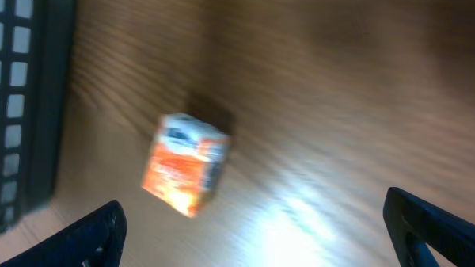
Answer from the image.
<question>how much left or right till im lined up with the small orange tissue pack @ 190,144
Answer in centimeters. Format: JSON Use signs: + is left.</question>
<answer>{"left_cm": 4.6}</answer>
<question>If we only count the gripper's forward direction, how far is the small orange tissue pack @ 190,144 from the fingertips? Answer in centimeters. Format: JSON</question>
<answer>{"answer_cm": 10.8}</answer>
